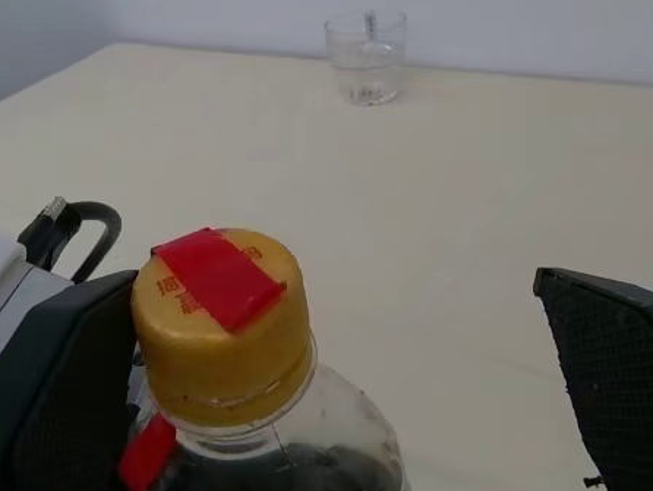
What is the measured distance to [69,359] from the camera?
0.068 metres

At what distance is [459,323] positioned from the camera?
35.6 cm

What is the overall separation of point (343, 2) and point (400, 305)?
0.441m

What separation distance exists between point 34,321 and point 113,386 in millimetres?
14

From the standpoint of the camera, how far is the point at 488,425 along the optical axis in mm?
297

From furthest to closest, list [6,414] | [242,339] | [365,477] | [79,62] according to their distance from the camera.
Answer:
[79,62] → [365,477] → [242,339] → [6,414]

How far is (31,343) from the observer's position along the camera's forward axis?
0.068m

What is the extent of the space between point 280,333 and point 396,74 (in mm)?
560

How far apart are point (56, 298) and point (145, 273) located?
0.014 metres

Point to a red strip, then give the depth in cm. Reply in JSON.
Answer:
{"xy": [214, 277], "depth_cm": 8.7}

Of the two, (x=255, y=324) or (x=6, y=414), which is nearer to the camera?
(x=6, y=414)

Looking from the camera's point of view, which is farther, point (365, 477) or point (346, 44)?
point (346, 44)

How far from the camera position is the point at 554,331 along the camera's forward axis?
102 millimetres

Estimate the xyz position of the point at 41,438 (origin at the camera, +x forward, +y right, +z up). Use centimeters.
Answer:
(6.1, -3.1, -2.1)

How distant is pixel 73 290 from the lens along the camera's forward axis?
0.264 ft

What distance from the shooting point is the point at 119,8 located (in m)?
0.819

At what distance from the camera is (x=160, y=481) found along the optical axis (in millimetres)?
102

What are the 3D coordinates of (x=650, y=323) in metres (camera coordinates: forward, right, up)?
(0.077, 0.041, -0.010)
